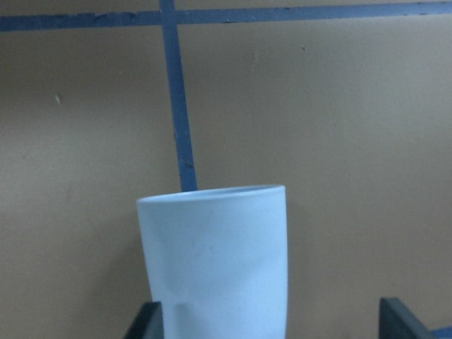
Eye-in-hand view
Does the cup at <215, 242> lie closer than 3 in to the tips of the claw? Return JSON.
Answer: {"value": true}
